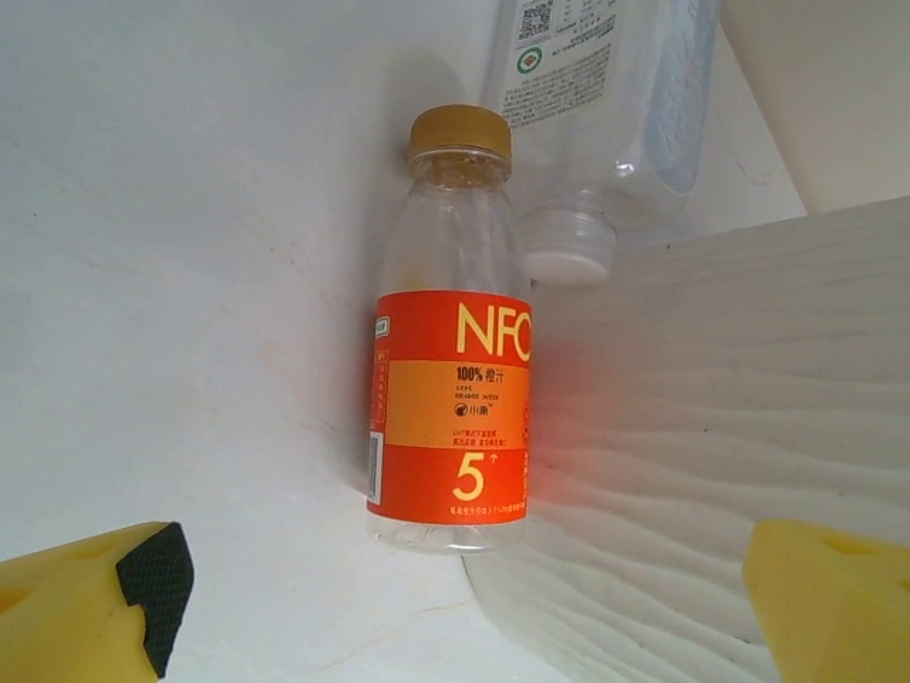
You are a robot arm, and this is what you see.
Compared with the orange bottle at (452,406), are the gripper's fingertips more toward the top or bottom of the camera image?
bottom
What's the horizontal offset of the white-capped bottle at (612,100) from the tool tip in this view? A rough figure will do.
right by 2 in
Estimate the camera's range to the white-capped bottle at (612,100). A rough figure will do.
approx. 8 in
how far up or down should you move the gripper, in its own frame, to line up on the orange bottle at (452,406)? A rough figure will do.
down by 1 in
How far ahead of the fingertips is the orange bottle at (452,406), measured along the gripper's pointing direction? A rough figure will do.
approx. 3 in
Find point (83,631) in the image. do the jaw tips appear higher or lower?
higher
